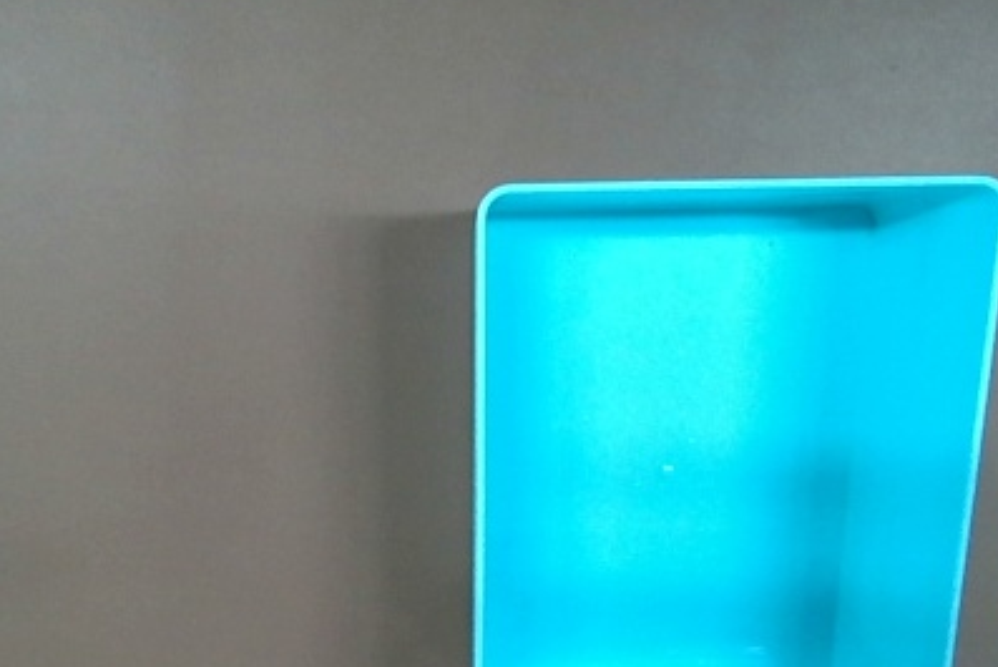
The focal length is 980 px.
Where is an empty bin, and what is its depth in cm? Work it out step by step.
Pixel: (898, 479)
Edges: (473, 498), (974, 498)
Apparent span = 974 - 473 = 501 px
Actual span ~ 25.2 cm
Depth = focal length * actual span / apparent span = 980 * 25.2 / 501 = 49.3 cm
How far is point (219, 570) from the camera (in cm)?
58.2
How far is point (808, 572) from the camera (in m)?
0.577
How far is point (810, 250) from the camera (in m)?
0.538
